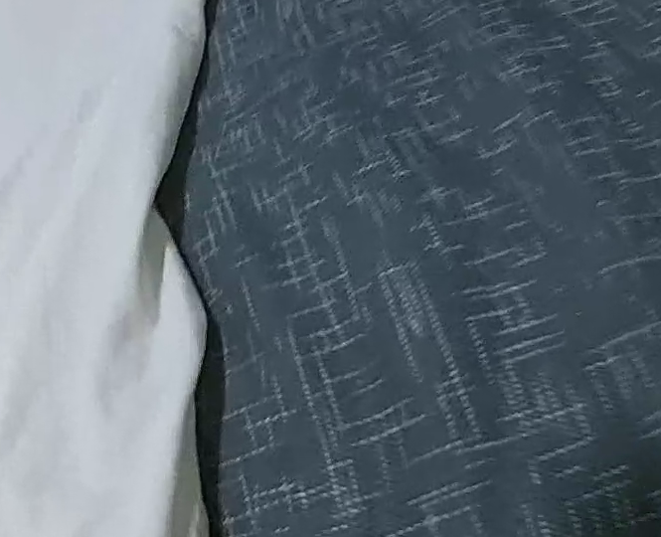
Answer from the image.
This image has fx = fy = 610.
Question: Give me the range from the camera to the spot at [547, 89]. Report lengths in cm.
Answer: Roughly 17.3 cm.

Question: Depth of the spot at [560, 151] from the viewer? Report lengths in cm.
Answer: 16.1 cm or so.

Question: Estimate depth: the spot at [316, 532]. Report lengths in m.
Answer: I'd estimate 0.133 m.

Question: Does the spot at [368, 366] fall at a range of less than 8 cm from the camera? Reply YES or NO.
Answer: NO

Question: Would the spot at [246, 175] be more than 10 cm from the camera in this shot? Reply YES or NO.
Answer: YES

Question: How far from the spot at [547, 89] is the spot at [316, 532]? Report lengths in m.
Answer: Close to 0.142 m.

